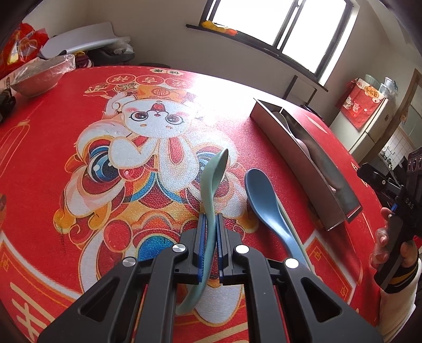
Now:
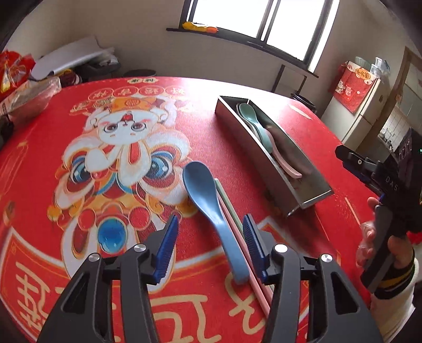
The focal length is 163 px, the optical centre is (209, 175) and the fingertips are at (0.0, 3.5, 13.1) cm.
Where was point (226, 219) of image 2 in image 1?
[291, 233]
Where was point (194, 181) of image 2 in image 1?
[255, 190]
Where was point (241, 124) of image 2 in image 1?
[286, 132]
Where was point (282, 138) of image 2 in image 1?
[316, 151]
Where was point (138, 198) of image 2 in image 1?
[191, 209]
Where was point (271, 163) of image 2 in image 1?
[318, 174]
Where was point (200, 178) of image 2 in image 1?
[261, 187]
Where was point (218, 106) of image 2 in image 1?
[255, 110]
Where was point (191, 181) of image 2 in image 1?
[253, 191]
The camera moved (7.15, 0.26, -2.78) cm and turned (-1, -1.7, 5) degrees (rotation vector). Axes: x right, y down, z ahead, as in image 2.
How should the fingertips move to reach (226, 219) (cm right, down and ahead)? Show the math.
Same point in image 1: (291, 233)
Lens distortion: too large to triangulate
Depth ~ 16.6 cm
Right of the camera = (x - centre x) * depth / focal length = (226 - 209) * 16.6 / 163 = 1.7 cm
Down from the camera = (y - centre y) * depth / focal length = (219 - 175) * 16.6 / 163 = 4.5 cm
Offset = (right, down, depth) - fingertips = (1.7, 4.5, 16.6) - (0.0, 3.5, 13.1) = (1.7, 1.0, 3.5) cm
Would closing now pinch that exact spot? no
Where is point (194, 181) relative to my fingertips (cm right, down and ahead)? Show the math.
Same point in image 1: (255, 190)
Lens distortion: small
Without the rotation = (255, 190) rotated by (1, 1.7, -5) degrees = (261, 183)
Shift in x = 261 - 194 = 67 px
Pixels from centre = 261 - 209 = 52 px
Depth = (focal length * move right - pixels from centre * move ahead) / shift = (163 * 7.15 - 52 * (-2.78)) / 67 = (1165.45 - (-144.56)) / 67 = 1310.01 / 67 = 19.6 cm
Right of the camera = (x - centre x) * depth / focal length = (194 - 209) * 19.6 / 163 = -1.8 cm
Down from the camera = (y - centre y) * depth / focal length = (181 - 175) * 19.6 / 163 = 0.7 cm
Offset = (right, down, depth) - fingertips = (-1.8, 0.7, 19.6) - (0.0, 3.5, 13.1) = (-1.8, -2.8, 6.5) cm
Would closing now pinch that exact spot? no
